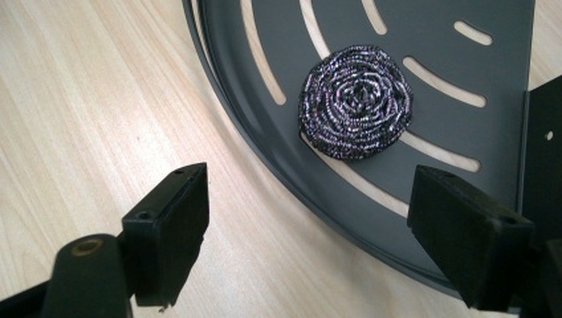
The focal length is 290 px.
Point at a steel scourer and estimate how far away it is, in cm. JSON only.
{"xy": [357, 101], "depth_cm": 14.3}
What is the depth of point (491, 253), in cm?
6.4
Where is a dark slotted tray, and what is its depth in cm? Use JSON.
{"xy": [477, 73], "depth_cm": 17.8}
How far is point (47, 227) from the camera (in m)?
0.19
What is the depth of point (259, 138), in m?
0.18
